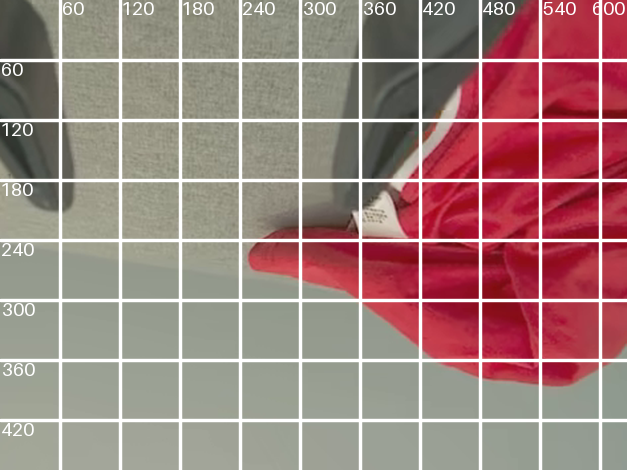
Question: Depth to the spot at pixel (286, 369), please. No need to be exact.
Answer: Roughly 72 cm.

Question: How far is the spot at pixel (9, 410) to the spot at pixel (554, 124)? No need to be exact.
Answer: Roughly 61 cm.

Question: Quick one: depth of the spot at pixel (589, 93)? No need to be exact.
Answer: Roughly 24 cm.

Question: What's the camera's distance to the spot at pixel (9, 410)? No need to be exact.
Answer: Roughly 65 cm.

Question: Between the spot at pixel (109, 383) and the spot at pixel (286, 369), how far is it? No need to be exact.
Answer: Roughly 19 cm.

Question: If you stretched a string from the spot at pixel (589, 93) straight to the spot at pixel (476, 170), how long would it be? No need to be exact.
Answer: Roughly 5 cm.

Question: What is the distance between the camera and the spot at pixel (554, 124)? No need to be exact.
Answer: Roughly 26 cm.

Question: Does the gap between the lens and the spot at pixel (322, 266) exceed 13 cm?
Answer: Yes.

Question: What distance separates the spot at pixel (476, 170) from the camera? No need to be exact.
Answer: Roughly 28 cm.

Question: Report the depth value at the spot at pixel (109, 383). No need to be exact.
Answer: Roughly 68 cm.

